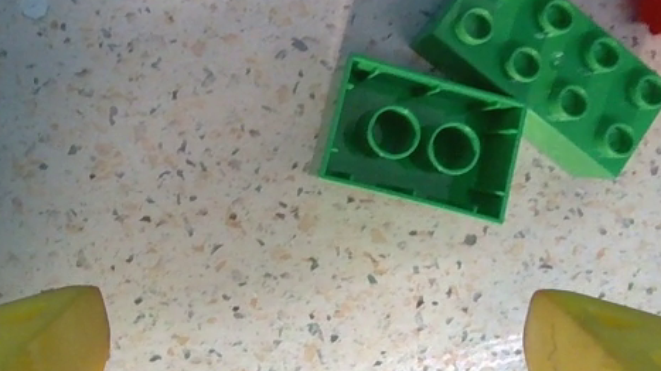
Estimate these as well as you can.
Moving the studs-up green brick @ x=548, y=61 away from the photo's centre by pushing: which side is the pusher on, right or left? left
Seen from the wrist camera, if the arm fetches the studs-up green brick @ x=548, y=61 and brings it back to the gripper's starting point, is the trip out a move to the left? no
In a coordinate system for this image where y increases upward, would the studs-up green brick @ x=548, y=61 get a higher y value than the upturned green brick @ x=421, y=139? yes
